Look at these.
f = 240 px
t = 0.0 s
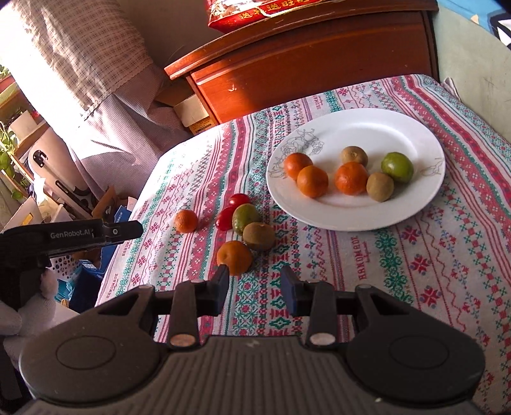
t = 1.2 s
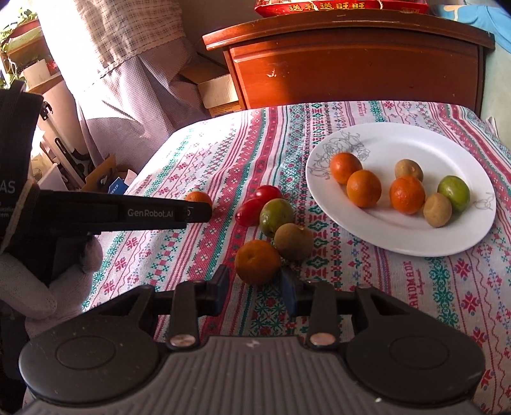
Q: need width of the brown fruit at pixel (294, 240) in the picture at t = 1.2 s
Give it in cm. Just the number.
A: 2.9
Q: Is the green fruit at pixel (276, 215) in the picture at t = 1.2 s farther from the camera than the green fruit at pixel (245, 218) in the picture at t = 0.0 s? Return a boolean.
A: false
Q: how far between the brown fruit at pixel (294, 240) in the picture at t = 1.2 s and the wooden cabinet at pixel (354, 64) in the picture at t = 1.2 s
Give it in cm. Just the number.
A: 30.3
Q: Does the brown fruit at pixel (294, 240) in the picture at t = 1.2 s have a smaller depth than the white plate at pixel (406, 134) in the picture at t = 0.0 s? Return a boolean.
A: true
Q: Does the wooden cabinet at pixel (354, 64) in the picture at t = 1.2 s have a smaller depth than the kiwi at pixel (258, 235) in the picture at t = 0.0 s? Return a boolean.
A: false
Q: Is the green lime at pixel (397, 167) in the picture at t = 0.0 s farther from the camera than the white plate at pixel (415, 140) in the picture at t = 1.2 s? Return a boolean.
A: false
